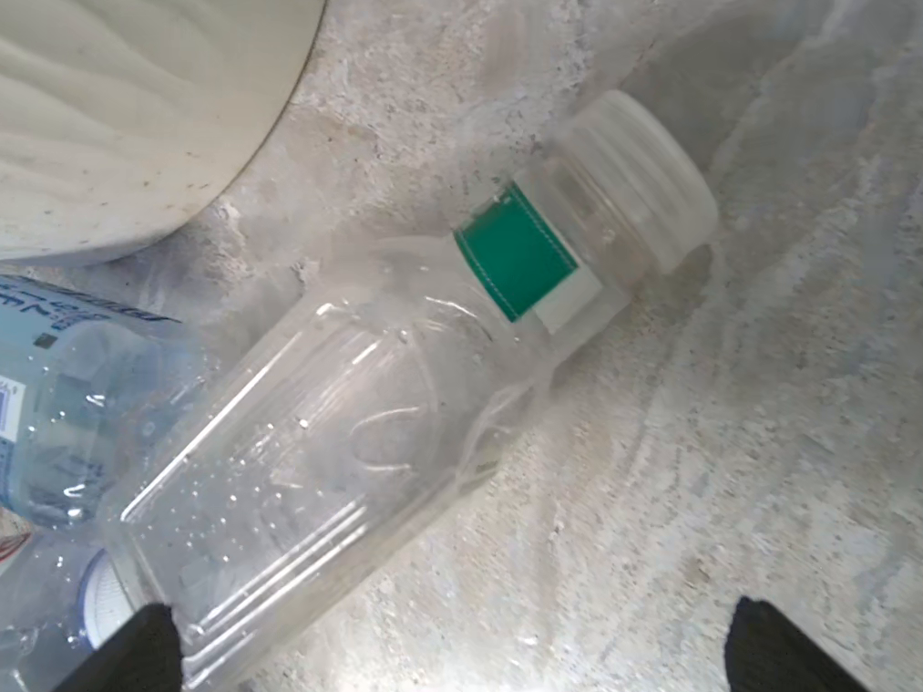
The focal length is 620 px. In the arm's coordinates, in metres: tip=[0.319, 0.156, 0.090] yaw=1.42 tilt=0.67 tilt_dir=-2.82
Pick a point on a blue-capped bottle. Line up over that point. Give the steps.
Blue-capped bottle: at (28, 384)
Where the gripper would land: (544, 511)
Offset right in the image ≈ -0.126 m
Offset up in the image ≈ 0.033 m
Image right, in the arm's axes = (cos(yaw), sin(yaw)) = (cos(1.42), sin(1.42)) = (0.150, 0.989)
Image up, in the arm's axes = (-sin(yaw), cos(yaw)) = (-0.989, 0.150)
Move = offset right · image right + offset up · image up = -0.126 · (0.150, 0.989) + 0.033 · (-0.989, 0.150) = (-0.052, -0.120) m
Target = tip + move = (0.319, 0.156) + (-0.052, -0.120) = (0.267, 0.036) m
Distance to move = √((-0.052)² + (-0.120)²) = 0.131 m
Lined up before the move (within 0.02 m)? 0.131 ≥ 0.02, so no
